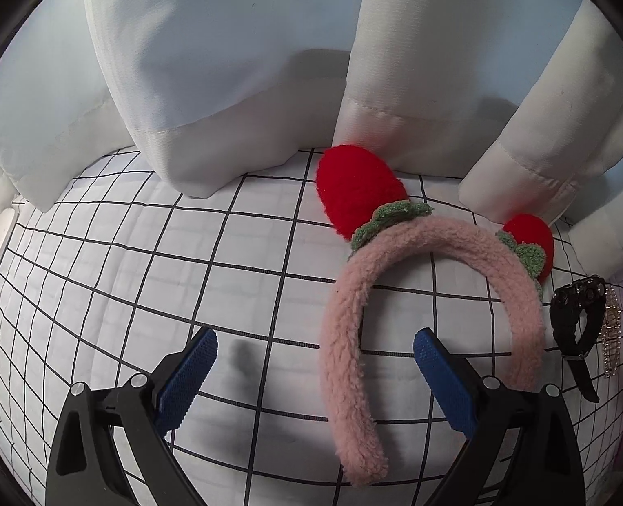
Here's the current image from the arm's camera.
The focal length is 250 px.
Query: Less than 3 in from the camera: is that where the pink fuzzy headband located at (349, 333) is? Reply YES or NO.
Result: NO
